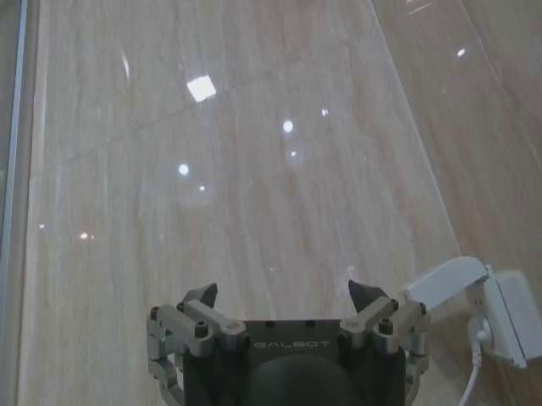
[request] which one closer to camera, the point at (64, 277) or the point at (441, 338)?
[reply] Pretty sure it's the point at (441, 338).
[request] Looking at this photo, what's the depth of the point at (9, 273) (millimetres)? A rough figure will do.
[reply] Depth: 667 mm.
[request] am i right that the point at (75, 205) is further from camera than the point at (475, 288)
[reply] yep
